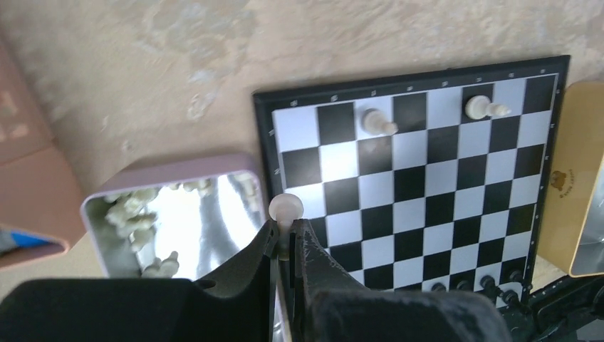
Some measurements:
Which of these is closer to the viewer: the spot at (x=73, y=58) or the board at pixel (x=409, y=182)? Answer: spot at (x=73, y=58)
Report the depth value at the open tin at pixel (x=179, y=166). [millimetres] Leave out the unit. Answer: 228
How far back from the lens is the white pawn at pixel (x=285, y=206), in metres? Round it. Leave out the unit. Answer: 0.15
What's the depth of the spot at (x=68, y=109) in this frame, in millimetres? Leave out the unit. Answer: 219
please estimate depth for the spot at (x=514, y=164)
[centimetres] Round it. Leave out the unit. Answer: 29
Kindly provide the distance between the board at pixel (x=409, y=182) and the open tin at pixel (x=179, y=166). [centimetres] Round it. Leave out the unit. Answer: 19
